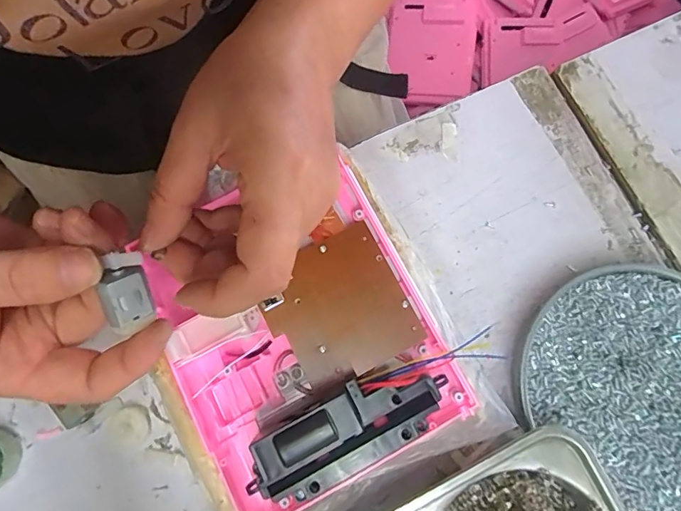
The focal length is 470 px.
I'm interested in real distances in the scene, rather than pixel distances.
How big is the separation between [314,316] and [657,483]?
20.4 centimetres

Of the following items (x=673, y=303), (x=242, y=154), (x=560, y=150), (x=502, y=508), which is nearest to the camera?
(x=242, y=154)

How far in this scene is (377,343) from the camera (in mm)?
256

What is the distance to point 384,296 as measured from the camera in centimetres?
26.0

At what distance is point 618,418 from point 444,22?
58.5 centimetres

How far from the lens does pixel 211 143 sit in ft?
0.608

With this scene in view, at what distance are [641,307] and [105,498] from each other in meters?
0.332

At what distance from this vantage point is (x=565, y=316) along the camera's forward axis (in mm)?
289

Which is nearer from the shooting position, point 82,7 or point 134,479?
point 82,7

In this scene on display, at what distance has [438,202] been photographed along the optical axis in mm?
305

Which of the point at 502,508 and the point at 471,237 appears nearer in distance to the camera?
the point at 502,508

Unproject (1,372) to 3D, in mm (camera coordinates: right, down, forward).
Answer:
(-136, 46, 189)

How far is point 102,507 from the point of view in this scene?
0.282 m

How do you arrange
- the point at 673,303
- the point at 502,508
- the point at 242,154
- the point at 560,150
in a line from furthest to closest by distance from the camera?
the point at 560,150 > the point at 673,303 > the point at 502,508 > the point at 242,154

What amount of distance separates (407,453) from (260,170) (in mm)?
169

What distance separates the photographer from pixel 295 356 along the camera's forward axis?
25.5cm

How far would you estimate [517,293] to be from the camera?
11.84 inches

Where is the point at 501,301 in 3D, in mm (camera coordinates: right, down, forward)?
(101, 27, 300)

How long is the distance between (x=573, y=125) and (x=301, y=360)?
239 millimetres

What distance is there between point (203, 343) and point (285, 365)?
0.046m

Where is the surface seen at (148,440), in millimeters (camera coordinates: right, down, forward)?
(-113, 107, 284)

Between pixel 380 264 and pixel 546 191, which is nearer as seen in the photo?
pixel 380 264

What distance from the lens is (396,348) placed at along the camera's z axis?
256mm
